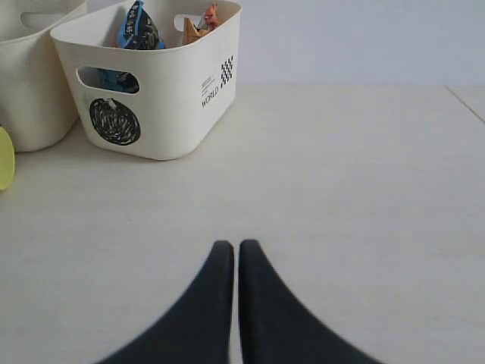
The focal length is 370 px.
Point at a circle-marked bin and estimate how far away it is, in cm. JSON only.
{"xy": [159, 123], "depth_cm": 42.9}
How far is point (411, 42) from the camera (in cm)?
61.6
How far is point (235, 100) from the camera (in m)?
0.612
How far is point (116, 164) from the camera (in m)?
0.464
